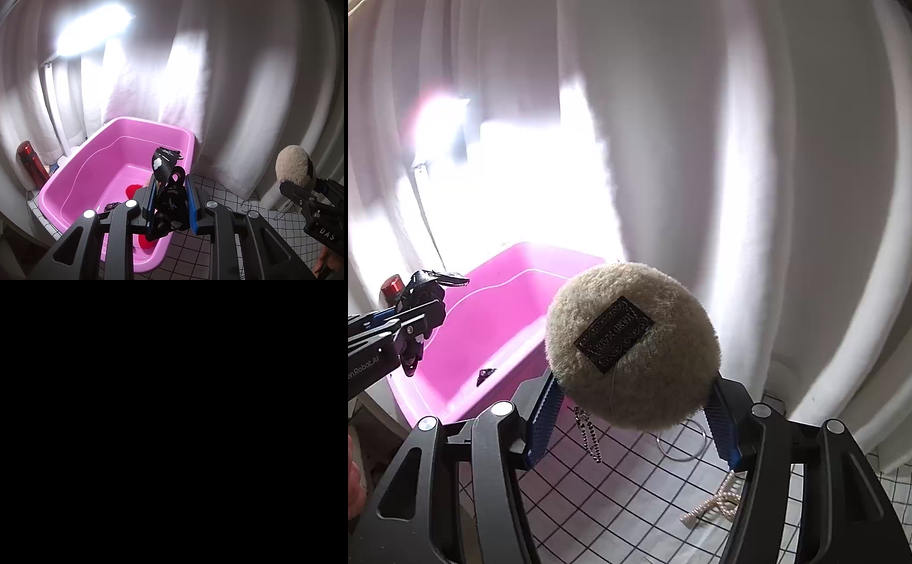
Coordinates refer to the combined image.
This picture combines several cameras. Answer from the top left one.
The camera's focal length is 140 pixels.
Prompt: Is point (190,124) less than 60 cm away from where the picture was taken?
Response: yes

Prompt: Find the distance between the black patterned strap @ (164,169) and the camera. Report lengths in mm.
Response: 104

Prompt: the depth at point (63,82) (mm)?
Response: 348

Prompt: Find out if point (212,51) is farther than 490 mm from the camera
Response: no

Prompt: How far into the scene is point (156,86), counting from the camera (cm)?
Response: 40.1

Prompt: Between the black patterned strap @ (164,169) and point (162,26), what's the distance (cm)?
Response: 36.5

